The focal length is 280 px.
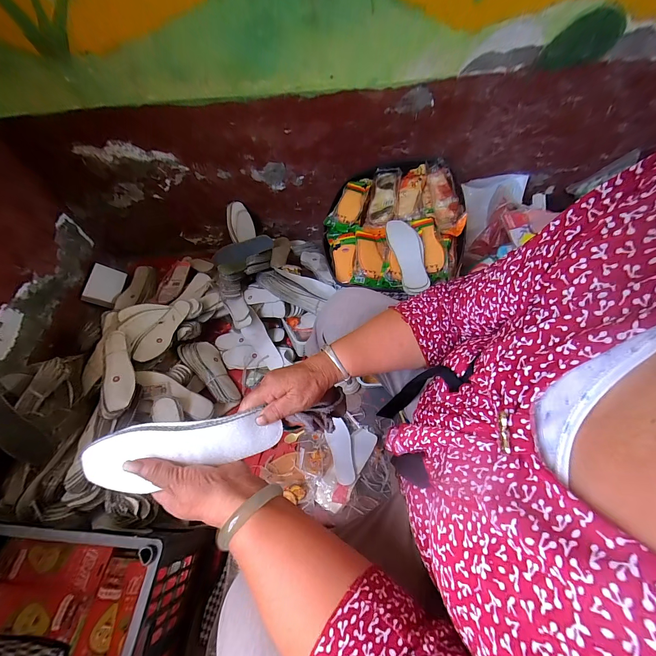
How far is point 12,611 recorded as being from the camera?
0.57m

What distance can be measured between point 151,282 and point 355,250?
2.887 ft

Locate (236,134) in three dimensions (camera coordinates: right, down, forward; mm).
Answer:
(-282, -594, 864)

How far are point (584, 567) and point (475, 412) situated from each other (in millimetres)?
116

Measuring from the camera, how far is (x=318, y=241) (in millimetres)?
1218

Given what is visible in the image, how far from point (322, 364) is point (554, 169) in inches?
49.29

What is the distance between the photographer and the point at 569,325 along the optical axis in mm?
191

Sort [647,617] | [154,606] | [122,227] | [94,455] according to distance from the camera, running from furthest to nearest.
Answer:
[122,227] → [154,606] → [94,455] → [647,617]

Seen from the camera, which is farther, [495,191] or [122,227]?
[122,227]

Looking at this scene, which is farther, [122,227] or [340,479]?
[122,227]

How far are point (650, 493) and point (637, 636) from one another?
0.06 meters

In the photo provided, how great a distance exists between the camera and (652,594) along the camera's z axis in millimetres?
117

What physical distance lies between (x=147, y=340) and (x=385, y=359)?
2.487 ft

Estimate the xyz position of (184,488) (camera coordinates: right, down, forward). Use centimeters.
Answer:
(-14.6, 16.2, 28.5)

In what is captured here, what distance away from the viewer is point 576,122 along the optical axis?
2.942ft

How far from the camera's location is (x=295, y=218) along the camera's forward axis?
3.678 ft

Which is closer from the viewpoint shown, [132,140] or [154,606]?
[154,606]

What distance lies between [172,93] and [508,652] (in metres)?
1.17

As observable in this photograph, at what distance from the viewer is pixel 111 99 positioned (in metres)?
0.78

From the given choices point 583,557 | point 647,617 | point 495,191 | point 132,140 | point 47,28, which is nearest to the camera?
point 647,617

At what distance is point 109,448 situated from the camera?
30.8 centimetres

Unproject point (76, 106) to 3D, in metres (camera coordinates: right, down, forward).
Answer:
(-0.703, -0.618, 0.785)

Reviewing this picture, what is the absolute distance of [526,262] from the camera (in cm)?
24.5
